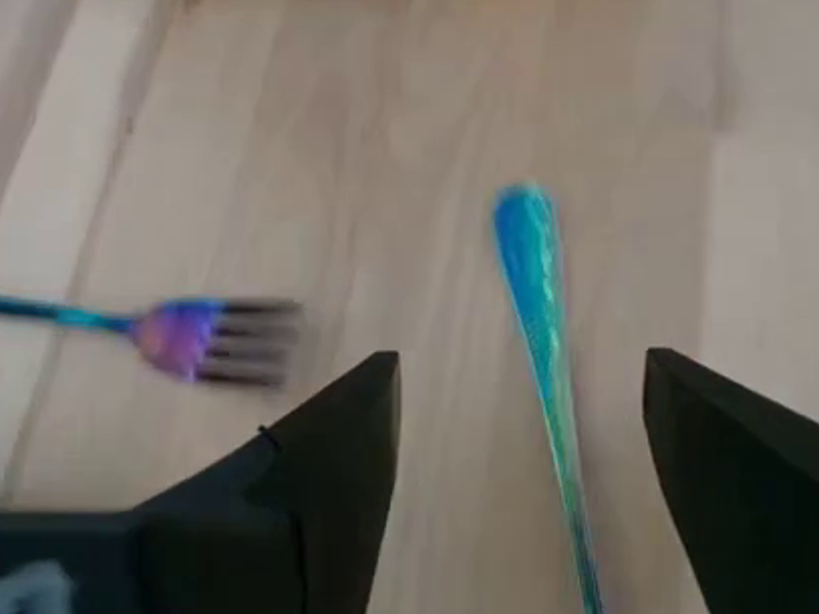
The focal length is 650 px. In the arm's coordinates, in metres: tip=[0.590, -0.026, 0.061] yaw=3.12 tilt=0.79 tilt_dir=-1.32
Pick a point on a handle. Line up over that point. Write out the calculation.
Handle: at (538, 335)
Going straight down, the gripper lands at: (559, 424)
Offset right in the image ≈ -0.004 m
Offset up in the image ≈ 0.022 m
Image right, in the arm's axes = (cos(yaw), sin(yaw)) = (cos(3.12), sin(3.12)) = (-1.000, 0.022)
Image up, in the arm's axes = (-sin(yaw), cos(yaw)) = (-0.022, -1.000)
Move = offset right × image right + offset up × image up = -0.004 × (-1.000, 0.022) + 0.022 × (-0.022, -1.000) = (0.004, -0.022) m
New position = tip + move = (0.590, -0.026) + (0.004, -0.022) = (0.594, -0.048) m
Distance to move = √(0.004² + (-0.022)²) = 0.022 m
Already lined up (within 0.02 m)? 0.022 ≥ 0.02, so no
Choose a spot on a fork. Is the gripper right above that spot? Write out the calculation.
Fork: at (184, 331)
Going straight down, the gripper lands at: (559, 424)
Offset right in the image ≈ -0.109 m
Offset up in the image ≈ 0.030 m
Image right, in the arm's axes = (cos(yaw), sin(yaw)) = (cos(3.12), sin(3.12)) = (-1.000, 0.022)
Image up, in the arm's axes = (-sin(yaw), cos(yaw)) = (-0.022, -1.000)
Move = offset right × image right + offset up × image up = -0.109 × (-1.000, 0.022) + 0.030 × (-0.022, -1.000) = (0.108, -0.032) m
New position = tip + move = (0.590, -0.026) + (0.108, -0.032) = (0.698, -0.058) m
Distance to move = √(0.108² + (-0.032)²) = 0.113 m
Lined up (within 0.02 m)? 0.113 ≥ 0.02, so no
